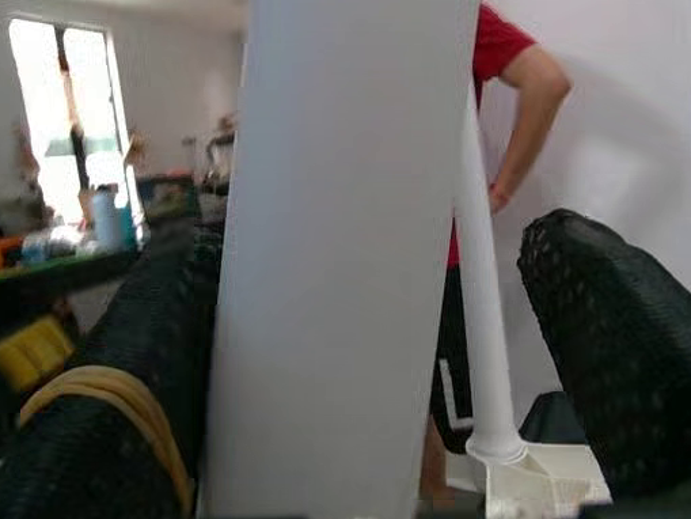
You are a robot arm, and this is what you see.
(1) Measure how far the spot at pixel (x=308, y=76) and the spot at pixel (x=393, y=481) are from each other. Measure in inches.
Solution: It's about 2.2 in.
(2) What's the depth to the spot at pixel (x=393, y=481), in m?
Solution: Around 0.078 m.
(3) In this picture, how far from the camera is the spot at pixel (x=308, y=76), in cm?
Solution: The spot at pixel (x=308, y=76) sits about 6.6 cm away.
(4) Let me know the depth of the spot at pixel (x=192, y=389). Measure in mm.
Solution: Approximately 72 mm.
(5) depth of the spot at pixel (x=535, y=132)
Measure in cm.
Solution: 89.8 cm or so.
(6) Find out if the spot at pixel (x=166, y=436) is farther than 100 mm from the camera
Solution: nope
